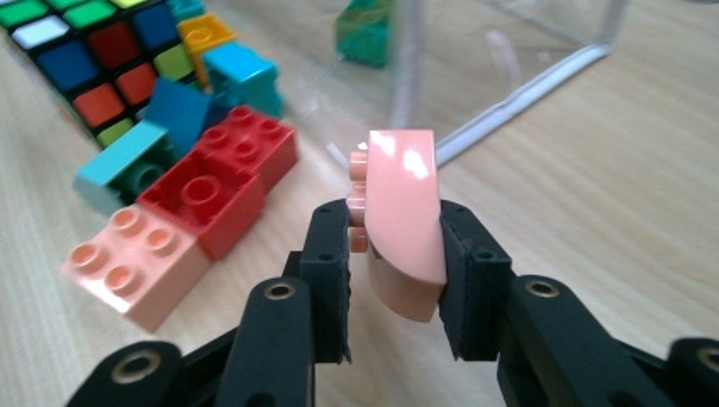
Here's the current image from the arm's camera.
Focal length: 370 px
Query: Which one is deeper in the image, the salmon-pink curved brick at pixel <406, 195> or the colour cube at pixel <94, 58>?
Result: The colour cube
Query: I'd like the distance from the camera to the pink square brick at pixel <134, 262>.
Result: 4.8in
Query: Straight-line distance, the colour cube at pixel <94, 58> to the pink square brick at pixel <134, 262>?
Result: 3.3in
